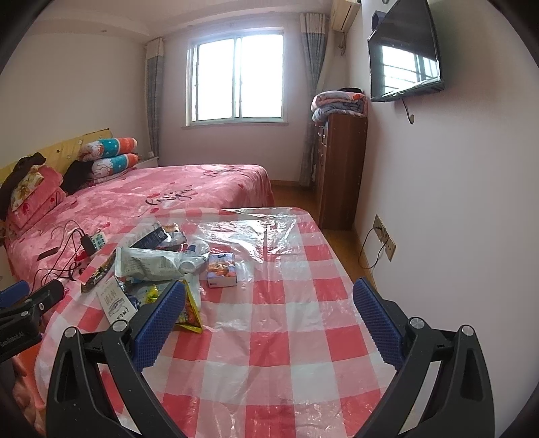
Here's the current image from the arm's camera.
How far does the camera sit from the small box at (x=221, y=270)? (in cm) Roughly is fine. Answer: 36cm
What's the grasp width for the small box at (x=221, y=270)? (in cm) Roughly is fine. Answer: 5cm
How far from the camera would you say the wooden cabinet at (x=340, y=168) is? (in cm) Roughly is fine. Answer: 150cm
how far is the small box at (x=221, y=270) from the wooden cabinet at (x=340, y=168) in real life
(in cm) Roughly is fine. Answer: 140cm
